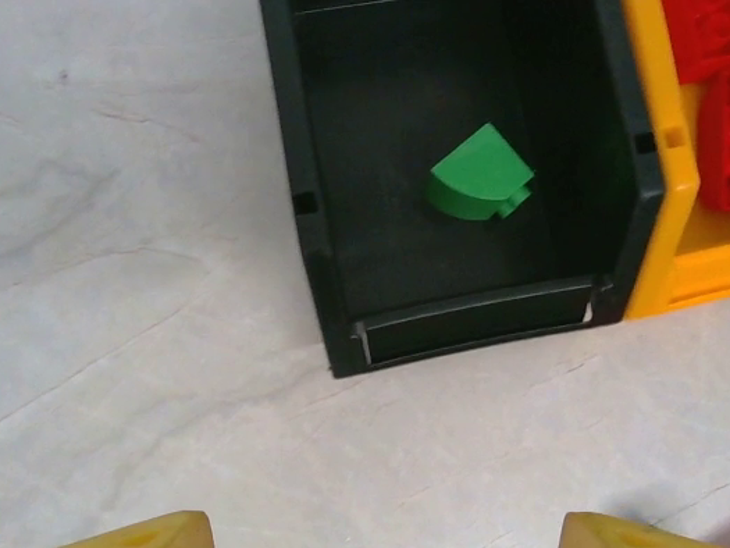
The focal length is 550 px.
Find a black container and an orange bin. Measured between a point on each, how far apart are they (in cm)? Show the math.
Black container: pixel (385, 82), depth ≈ 25.2 cm
Orange bin: pixel (707, 256), depth ≈ 20.9 cm
Gap across the image ≈ 15.1 cm
Depth gap = 25.2 − 20.9 = 4.3 cm
Distance = √(gap across the image² + depth gap²) = √(15.1² + 4.3²) = 15.7 cm
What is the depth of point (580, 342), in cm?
25.2
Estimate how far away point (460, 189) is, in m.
0.219
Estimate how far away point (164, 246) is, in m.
0.243
